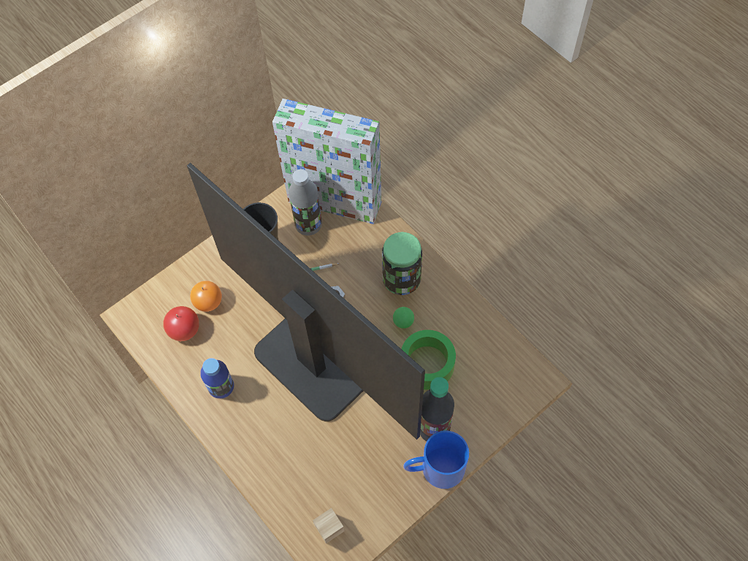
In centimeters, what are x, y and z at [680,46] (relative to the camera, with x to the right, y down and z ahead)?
(109.7, -83.8, 319.9)

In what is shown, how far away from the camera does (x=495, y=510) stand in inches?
97.14

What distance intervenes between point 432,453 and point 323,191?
1.882 feet

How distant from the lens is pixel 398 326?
1.762 m

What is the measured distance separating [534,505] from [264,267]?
1.283 meters

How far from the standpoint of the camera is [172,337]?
1743 millimetres

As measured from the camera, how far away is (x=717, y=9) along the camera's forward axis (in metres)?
3.273

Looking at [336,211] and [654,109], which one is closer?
[336,211]

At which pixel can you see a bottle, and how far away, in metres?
(304,204), 1.775 metres

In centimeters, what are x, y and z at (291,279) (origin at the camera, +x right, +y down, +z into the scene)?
(-13.6, -0.2, 147.9)

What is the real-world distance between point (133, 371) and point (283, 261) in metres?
1.299

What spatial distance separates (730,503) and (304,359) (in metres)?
1.428

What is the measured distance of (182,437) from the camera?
2.580 metres

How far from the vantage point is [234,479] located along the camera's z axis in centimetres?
165.2

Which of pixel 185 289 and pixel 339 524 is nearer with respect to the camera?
pixel 339 524

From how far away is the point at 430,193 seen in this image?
293.9 cm

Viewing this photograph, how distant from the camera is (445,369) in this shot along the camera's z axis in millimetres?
1691

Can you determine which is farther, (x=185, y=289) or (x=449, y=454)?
(x=185, y=289)
